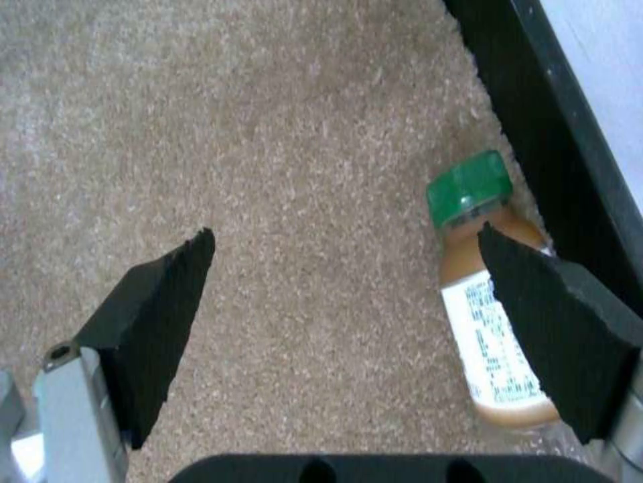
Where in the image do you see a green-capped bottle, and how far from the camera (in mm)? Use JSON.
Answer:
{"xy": [479, 294], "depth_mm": 151}

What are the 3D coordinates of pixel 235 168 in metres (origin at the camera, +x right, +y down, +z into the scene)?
(-0.060, -0.039, 0.227)

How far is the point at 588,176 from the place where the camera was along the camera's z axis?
147 mm

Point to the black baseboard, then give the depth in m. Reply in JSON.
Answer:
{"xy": [556, 133], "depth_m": 0.158}

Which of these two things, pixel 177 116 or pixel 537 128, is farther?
pixel 177 116

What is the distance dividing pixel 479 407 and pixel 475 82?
14.7 cm

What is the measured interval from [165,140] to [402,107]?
16.8cm

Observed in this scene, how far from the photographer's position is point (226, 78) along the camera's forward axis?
0.771 feet

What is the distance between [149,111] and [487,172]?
0.752 ft

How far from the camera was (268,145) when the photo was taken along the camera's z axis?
0.226 metres

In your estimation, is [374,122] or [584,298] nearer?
[584,298]

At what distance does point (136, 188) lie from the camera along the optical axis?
237mm

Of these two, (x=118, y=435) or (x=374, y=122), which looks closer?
(x=118, y=435)

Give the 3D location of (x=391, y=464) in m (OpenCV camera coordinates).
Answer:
(0.010, 0.025, 0.049)

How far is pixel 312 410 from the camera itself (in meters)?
0.205

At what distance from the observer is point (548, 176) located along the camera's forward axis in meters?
0.174

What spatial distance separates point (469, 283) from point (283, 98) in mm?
150

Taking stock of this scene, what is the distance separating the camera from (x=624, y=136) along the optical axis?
0.460 feet

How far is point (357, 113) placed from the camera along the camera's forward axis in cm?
21.9
